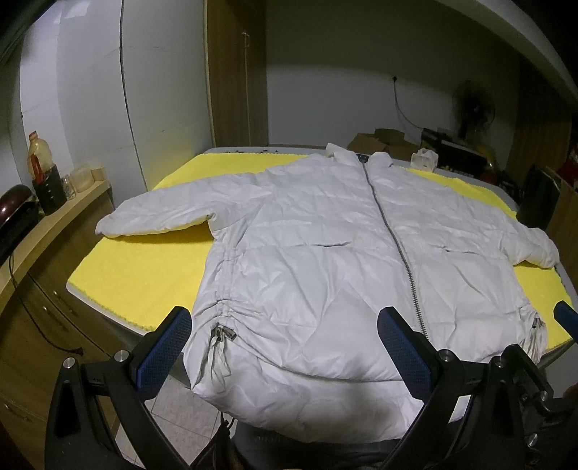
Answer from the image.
Prompt: What's the distance from my viewpoint to the yellow table cover at (144, 267)? Answer in meters. Digits only.
Response: 0.325

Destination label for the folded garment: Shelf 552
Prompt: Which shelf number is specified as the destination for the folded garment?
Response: Shelf 552.

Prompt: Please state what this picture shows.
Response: The picture shows a white jacket laid out on a yellow surface, with black gripper parts visible in the foreground.

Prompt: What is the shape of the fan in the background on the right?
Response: The fan has a round shape.

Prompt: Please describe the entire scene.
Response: A white jacket with a dark zipper is spread out, sleeves extended, on a yellow surface in a room with pale walls. A wooden ledge holding a bottle stands on the left, while a dark fan and other items are visible in the background on the right. Black gripper parts appear along the lower edge of the view.

